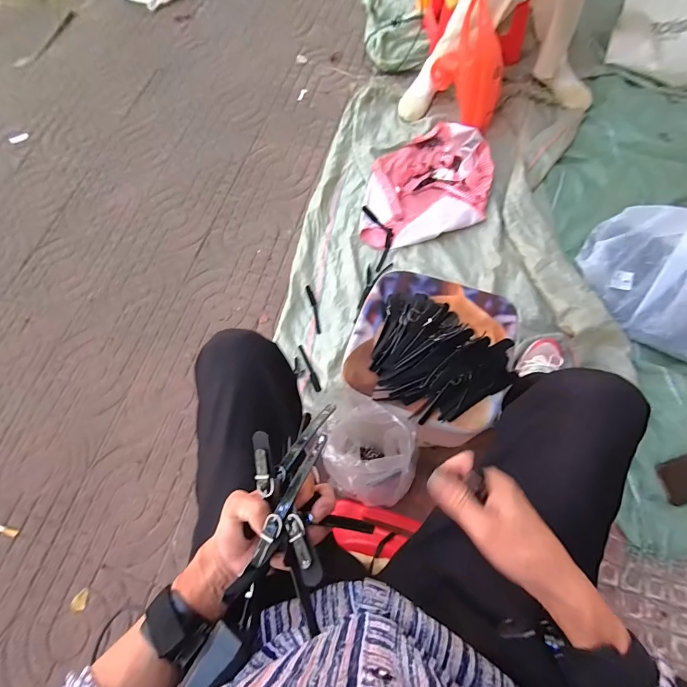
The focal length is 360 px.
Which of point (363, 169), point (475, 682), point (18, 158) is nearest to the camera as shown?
point (475, 682)

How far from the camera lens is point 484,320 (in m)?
0.639

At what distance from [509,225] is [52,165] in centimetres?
151.5

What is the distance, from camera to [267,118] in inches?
51.34

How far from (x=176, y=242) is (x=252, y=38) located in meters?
1.066

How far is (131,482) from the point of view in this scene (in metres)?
0.816

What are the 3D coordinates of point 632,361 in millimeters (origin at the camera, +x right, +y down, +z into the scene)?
(635, 39, 802)

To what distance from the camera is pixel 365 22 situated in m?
1.495

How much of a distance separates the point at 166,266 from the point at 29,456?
0.574 m

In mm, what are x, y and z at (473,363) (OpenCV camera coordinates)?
(202, 31, 567)

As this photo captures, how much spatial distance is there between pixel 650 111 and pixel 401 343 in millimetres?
1287

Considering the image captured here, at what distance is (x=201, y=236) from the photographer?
110.0cm

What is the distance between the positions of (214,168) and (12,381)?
84.7 cm

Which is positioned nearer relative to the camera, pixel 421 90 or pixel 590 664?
pixel 590 664

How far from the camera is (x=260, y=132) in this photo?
127.5cm

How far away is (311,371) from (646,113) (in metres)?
1.337

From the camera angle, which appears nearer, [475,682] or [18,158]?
[475,682]

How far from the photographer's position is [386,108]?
4.160 feet

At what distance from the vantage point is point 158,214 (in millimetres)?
1155

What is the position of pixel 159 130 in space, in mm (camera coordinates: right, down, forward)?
(-660, -765, 1308)

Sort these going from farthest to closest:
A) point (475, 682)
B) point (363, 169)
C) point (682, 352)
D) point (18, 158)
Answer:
point (18, 158) → point (363, 169) → point (682, 352) → point (475, 682)

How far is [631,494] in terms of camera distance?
2.365 feet

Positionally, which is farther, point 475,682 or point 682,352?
point 682,352
